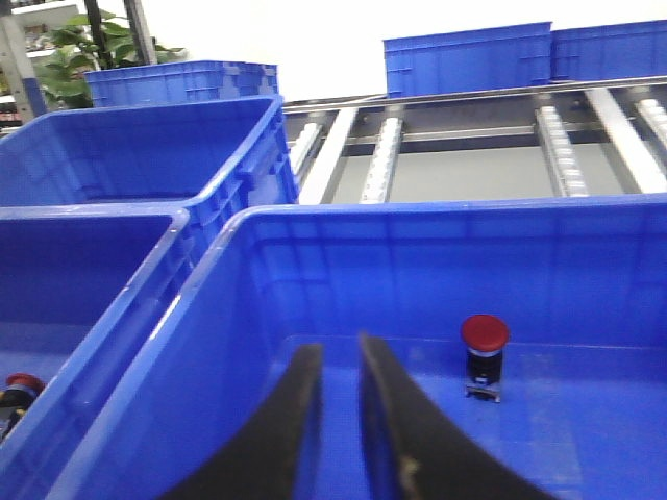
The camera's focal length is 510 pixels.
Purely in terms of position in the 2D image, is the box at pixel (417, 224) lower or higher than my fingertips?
higher
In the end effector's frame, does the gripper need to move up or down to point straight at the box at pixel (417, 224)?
down
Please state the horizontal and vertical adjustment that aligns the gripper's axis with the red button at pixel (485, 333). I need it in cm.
12.3 centimetres to the right, 15.3 centimetres down
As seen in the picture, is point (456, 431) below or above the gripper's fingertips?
below
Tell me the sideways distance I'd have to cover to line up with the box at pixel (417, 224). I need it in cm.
7.1 centimetres to the right
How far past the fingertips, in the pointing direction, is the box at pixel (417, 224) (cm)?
32.7 centimetres
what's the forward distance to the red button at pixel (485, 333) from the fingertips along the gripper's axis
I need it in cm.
27.4 centimetres
